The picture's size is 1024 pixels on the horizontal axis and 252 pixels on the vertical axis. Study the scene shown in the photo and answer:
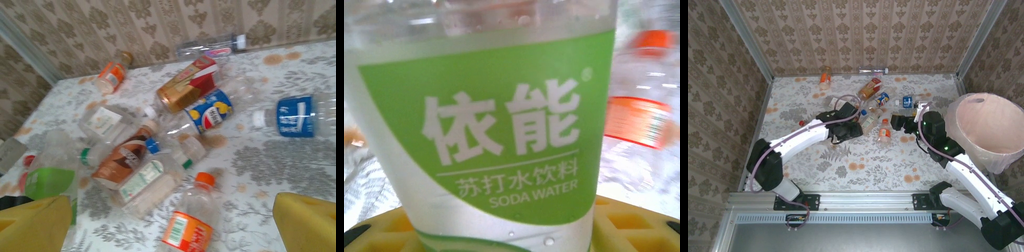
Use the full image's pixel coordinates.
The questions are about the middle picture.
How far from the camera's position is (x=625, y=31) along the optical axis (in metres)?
0.22

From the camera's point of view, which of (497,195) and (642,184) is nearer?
(497,195)

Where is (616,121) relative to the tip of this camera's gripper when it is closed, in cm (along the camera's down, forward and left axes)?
(-3.9, 10.3, -9.7)

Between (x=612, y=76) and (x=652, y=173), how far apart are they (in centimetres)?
15.3

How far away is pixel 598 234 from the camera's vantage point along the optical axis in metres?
0.06

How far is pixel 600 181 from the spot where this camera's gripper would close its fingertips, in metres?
0.19

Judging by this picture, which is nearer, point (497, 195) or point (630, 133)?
point (497, 195)

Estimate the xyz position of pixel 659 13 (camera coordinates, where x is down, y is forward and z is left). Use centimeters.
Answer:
(-13.0, 23.4, -16.8)

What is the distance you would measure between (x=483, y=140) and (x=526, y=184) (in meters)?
0.02

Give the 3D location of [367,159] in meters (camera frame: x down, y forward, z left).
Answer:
(0.028, 0.166, 0.120)

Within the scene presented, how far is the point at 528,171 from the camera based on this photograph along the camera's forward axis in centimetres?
5.4

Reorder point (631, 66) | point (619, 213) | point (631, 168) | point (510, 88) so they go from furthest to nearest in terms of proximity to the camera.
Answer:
point (631, 168)
point (631, 66)
point (619, 213)
point (510, 88)

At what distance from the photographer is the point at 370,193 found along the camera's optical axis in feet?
0.56

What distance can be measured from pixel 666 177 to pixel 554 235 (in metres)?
0.31

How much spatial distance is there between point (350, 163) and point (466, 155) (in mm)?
165

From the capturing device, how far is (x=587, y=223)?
0.06 metres

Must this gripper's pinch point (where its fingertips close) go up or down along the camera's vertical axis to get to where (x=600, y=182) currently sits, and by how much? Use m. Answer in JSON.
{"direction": "down", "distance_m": 0.035}

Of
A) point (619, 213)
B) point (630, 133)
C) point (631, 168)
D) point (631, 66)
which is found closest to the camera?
point (619, 213)

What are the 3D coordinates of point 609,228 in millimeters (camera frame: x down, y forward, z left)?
(30, 60, -29)

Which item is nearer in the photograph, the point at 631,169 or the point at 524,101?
the point at 524,101

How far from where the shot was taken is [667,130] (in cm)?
27.4

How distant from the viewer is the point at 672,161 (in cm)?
28.8

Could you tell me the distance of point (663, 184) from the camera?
11.47 inches

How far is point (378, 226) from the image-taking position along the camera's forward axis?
6.2cm

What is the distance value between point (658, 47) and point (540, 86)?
0.687 feet

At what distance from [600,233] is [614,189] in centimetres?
23.3

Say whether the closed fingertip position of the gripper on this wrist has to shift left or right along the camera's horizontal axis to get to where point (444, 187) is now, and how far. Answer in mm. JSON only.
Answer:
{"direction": "left", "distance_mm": 20}
